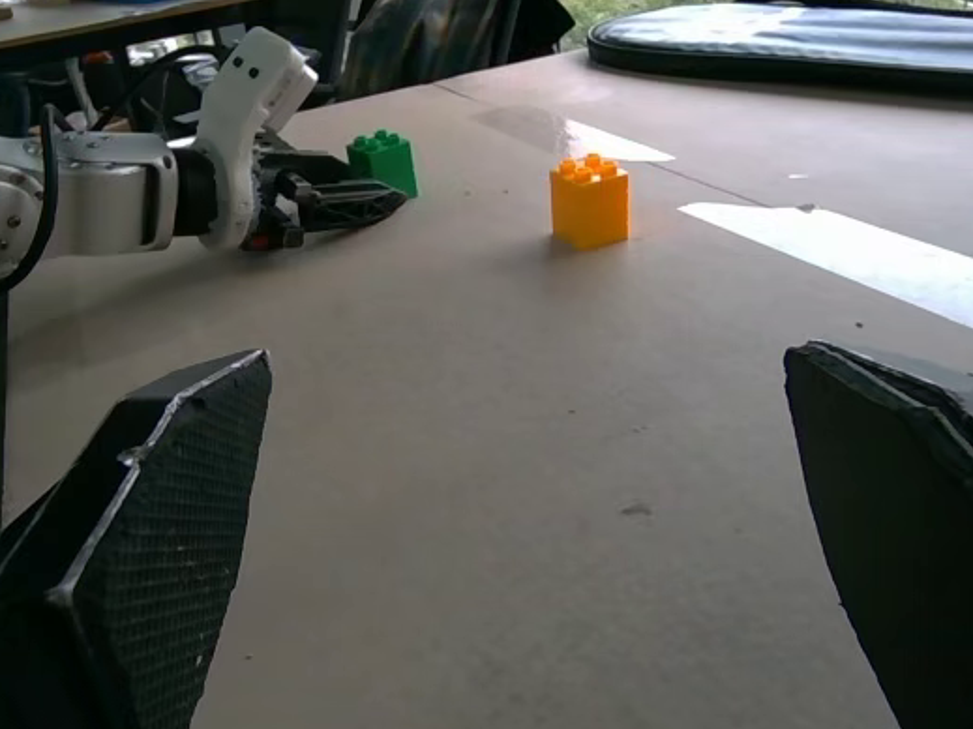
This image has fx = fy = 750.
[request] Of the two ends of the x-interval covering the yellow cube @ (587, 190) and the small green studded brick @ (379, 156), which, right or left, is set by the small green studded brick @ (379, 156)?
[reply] Left.
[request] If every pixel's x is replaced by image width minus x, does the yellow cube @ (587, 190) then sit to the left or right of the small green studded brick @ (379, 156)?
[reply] Left.
